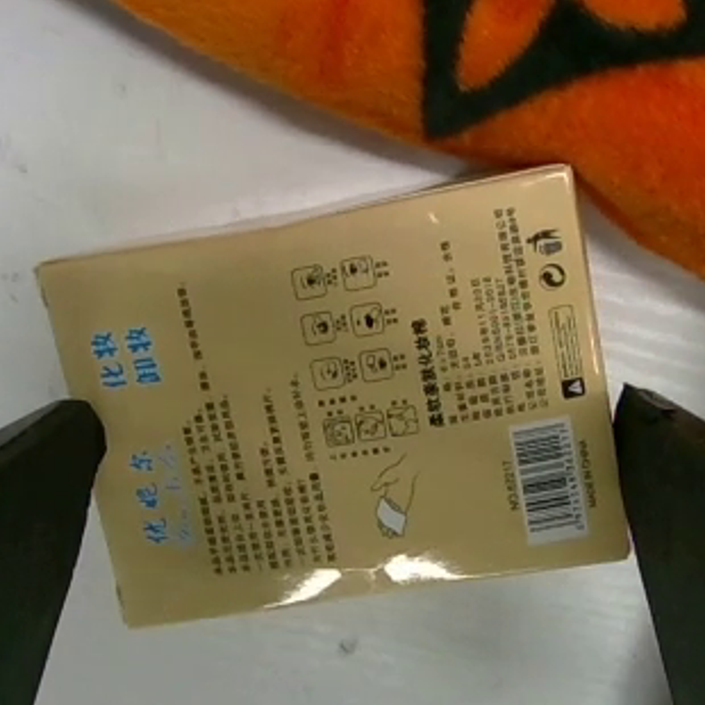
Query: Find the depth of the small gold packet.
A. 5.6 inches
B. 3.1 inches
Result: A
Query: Check whether the width of the small gold packet is under 8 inches.
A. Yes
B. No
Result: A
